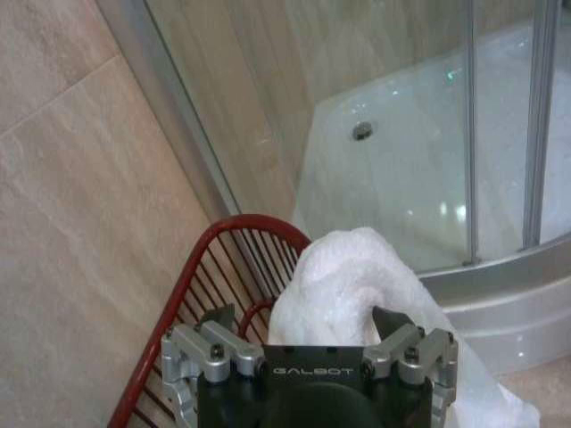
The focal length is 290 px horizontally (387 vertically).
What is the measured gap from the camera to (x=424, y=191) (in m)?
0.41

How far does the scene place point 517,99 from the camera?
1.132 feet

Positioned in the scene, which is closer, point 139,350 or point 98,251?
point 98,251

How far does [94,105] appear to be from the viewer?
0.31 m

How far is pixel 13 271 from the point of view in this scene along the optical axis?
0.23m

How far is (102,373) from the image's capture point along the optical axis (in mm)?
283

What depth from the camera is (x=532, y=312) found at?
1.500ft

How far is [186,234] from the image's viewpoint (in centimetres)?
41.0

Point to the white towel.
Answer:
[355, 277]

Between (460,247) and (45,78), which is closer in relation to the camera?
(45,78)

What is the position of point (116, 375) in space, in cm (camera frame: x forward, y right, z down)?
(29.5, -17.7, 12.1)

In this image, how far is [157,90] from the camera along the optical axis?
1.205 ft

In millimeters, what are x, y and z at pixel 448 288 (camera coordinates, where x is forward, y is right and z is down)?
(471, 255, 87)

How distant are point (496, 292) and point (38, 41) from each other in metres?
0.62

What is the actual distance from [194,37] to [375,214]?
1.012 feet

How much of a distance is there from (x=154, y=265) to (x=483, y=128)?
0.42 metres

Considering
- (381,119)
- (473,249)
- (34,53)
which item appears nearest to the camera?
(34,53)

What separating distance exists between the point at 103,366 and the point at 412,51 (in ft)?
1.39
